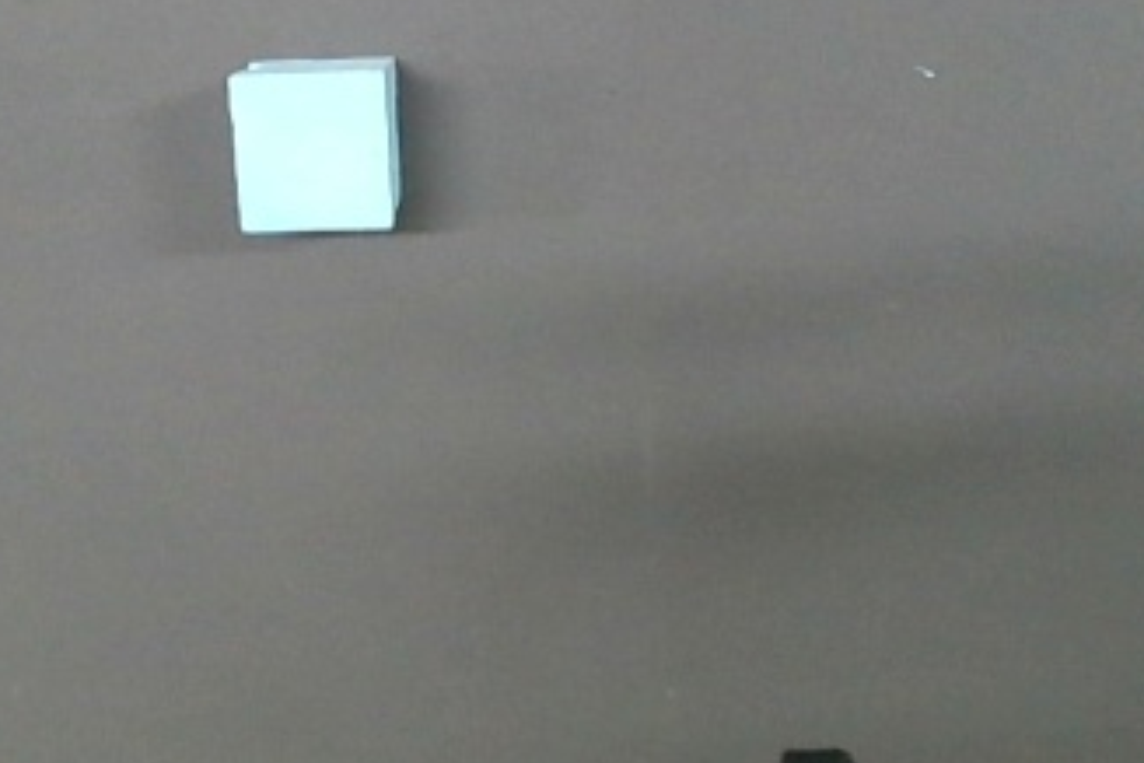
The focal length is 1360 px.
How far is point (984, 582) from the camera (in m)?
0.613
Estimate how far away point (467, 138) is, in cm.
56.1
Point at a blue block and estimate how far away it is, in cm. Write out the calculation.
Pixel: (313, 120)
Edges: (312, 62), (318, 230)
Size in pixels = sqrt((318 - 312)^2 + (230 - 62)^2) = 168 px
Actual size: about 6.2 cm
Distance = focal length * actual size / size in pixels = 1360 * 6.2 / 168 = 50.2 cm
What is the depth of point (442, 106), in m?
0.558
